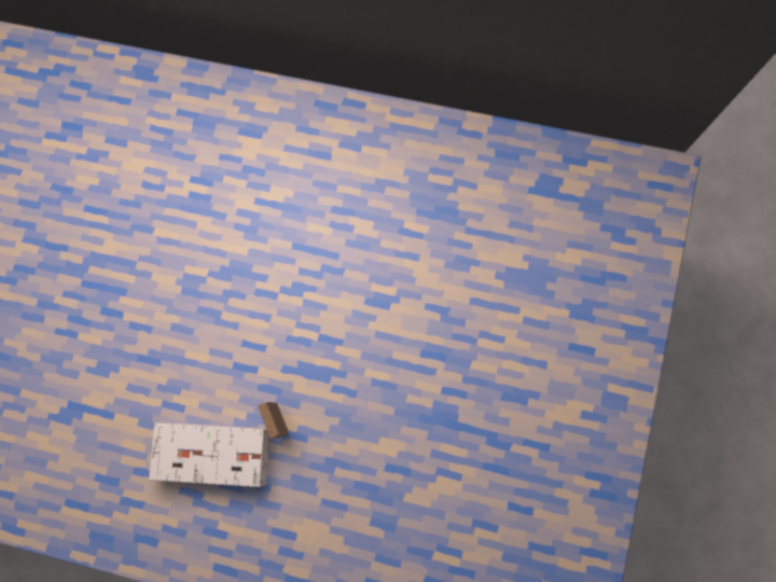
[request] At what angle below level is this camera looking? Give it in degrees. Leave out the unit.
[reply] 80
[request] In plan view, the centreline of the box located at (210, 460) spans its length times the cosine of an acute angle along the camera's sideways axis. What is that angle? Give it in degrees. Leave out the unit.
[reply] 3
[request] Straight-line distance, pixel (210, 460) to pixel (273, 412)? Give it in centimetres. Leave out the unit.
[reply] 10
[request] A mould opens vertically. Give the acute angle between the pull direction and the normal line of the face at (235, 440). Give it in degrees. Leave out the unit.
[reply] 0
